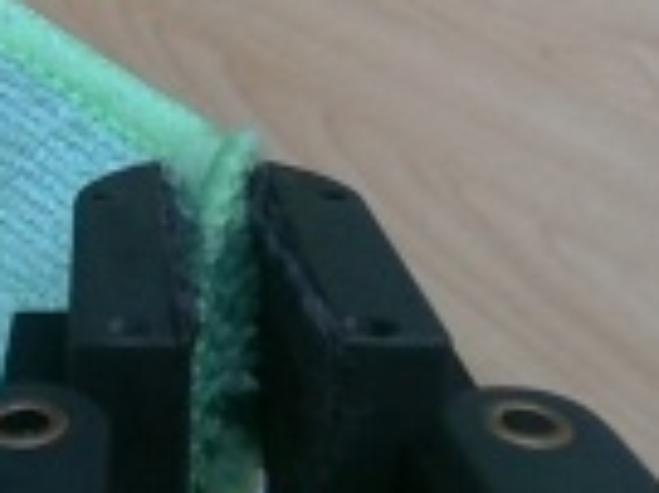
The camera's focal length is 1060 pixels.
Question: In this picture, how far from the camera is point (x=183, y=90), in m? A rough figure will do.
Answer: roughly 0.25 m

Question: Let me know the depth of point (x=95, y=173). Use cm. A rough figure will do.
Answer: roughly 10 cm

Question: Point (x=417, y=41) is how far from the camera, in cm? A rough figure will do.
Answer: roughly 26 cm

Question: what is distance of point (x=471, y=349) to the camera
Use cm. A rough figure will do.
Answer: roughly 20 cm

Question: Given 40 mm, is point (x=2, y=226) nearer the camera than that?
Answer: no

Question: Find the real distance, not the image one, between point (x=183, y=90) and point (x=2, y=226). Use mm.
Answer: roughly 147 mm

